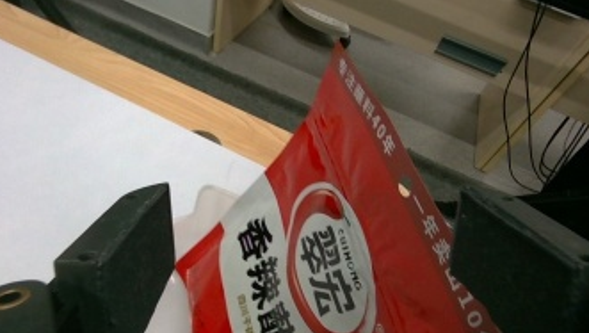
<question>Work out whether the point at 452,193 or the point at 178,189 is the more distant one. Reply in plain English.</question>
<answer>the point at 452,193</answer>
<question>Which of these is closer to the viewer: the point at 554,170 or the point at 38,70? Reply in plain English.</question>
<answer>The point at 38,70 is closer.</answer>
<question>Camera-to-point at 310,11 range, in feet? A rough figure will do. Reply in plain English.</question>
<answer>About 6 feet from the camera.</answer>
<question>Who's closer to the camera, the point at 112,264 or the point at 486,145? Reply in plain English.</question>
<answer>Pretty sure it's the point at 112,264.</answer>
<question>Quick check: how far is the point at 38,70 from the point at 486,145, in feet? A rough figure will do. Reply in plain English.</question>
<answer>Roughly 5 feet in a straight line.</answer>
